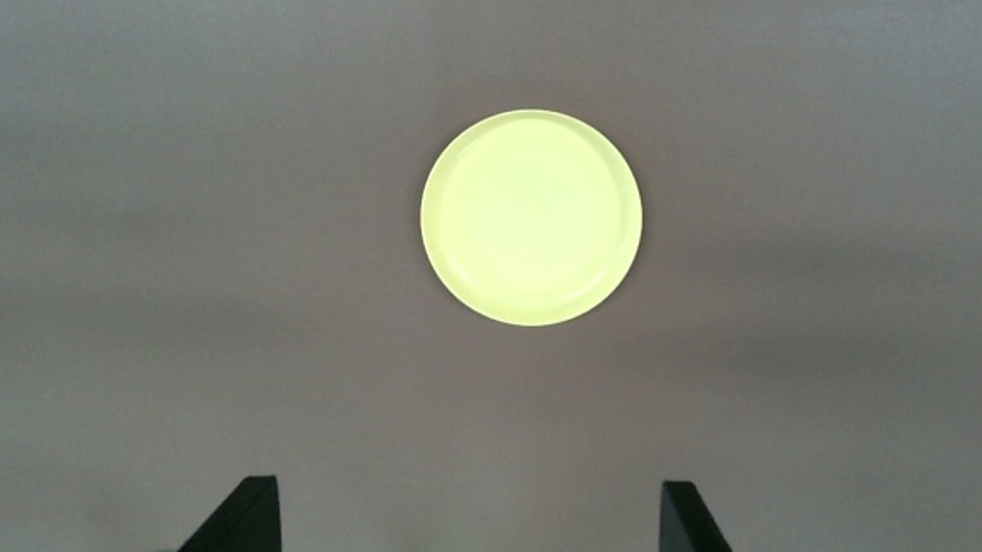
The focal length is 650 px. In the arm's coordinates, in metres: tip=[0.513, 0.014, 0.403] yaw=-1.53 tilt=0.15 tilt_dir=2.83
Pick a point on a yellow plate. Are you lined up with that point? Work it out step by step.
Yellow plate: pixel (532, 204)
Where the gripper would land: (525, 211)
Error right in the picture ≈ 0.006 m
Error up in the picture ≈ 0.005 m
Picture right, in the arm's axes = (cos(yaw), sin(yaw)) = (cos(-1.53), sin(-1.53)) = (0.041, -0.999)
Picture up, in the arm's axes = (-sin(yaw), cos(yaw)) = (0.999, 0.041)
Move = error right * picture right + error up * picture up = 0.006 * (0.041, -0.999) + 0.005 * (0.999, 0.041) = (0.005, -0.006) m
Goal = tip + move = (0.513, 0.014) + (0.005, -0.006) = (0.518, 0.008) m
Length of the move = sqrt(0.005^2 + (-0.006)^2) = 0.008 m
Lined up (within 0.02 m)? 0.008 < 0.02, so yes
